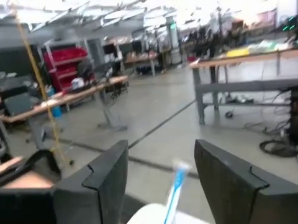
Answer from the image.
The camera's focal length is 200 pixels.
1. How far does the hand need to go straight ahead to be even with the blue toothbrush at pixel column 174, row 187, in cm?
About 12.8 cm, forward only.
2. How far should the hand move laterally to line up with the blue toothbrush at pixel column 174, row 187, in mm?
Maybe 35 mm to the right.
